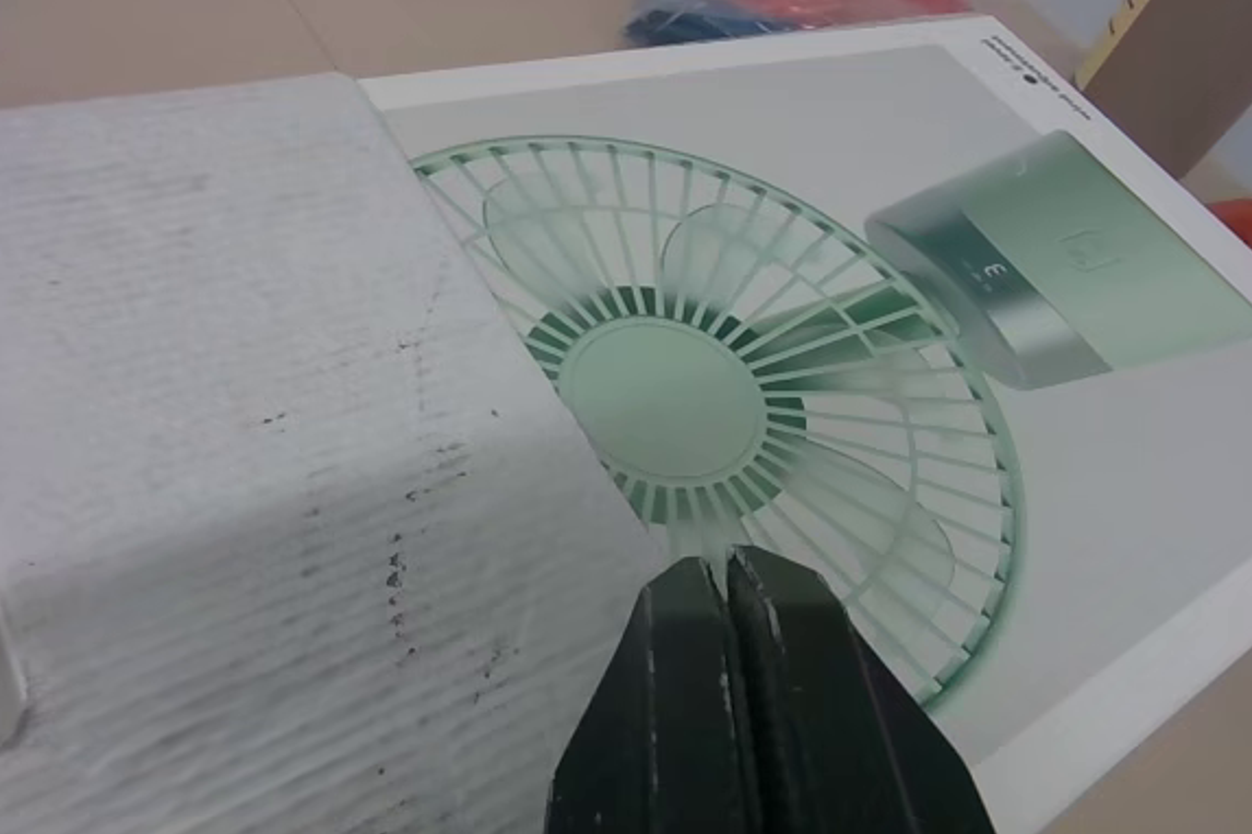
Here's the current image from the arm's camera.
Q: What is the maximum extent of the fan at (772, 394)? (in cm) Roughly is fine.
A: 11 cm
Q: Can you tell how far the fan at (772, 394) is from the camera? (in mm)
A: 125 mm
